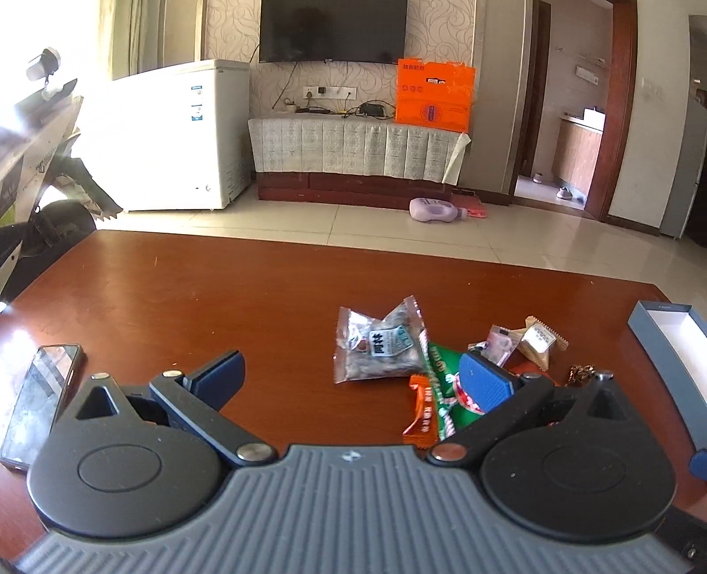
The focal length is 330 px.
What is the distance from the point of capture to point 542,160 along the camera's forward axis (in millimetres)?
3138

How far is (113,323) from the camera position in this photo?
33.0 cm

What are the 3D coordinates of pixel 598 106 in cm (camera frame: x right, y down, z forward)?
(288.4, -199.7, 261.9)

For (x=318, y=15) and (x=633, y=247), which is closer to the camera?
(x=318, y=15)

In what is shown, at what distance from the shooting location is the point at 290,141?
1.754m

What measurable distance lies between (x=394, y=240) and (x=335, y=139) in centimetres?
68.0

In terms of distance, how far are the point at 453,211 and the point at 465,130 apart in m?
0.473

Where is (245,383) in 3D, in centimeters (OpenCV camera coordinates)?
(-10.1, 10.0, 28.6)

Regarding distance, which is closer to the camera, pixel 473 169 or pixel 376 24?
pixel 376 24

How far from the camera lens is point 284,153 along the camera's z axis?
1.799m

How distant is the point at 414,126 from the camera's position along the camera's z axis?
65.53 inches

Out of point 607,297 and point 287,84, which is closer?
point 607,297

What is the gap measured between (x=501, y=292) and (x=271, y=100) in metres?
2.134

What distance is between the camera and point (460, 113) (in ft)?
5.123

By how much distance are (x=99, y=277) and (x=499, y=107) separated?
2.308 m

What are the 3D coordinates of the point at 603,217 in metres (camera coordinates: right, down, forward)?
(2.166, -0.514, 2.180)

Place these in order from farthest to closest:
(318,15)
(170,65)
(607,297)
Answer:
(170,65), (318,15), (607,297)

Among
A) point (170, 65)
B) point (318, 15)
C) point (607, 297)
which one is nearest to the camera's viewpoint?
point (607, 297)

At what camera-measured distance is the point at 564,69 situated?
249.9cm

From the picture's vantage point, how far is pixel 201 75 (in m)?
1.327

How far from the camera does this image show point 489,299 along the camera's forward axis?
418 mm

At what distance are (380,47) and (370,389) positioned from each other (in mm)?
2098

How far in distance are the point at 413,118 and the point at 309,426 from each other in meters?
1.762
